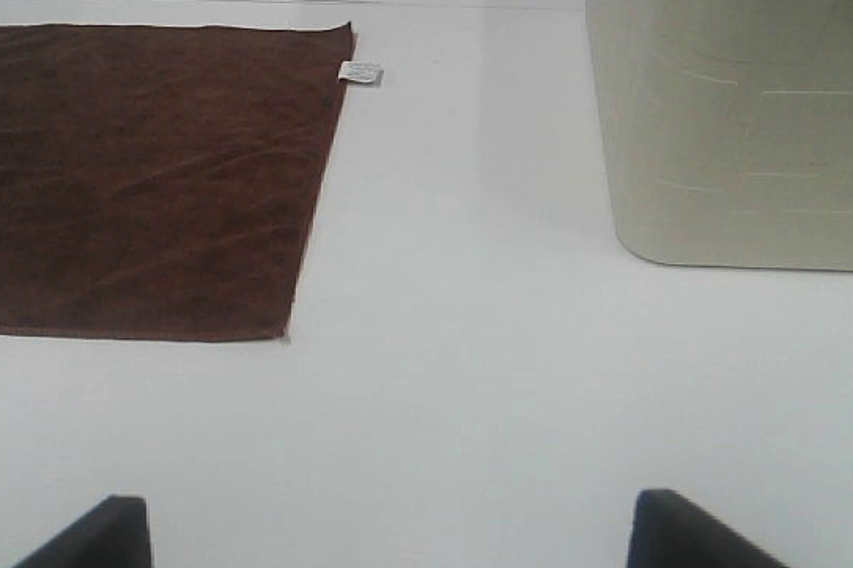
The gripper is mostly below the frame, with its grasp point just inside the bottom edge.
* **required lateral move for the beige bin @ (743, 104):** right
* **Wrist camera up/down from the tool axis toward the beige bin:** up
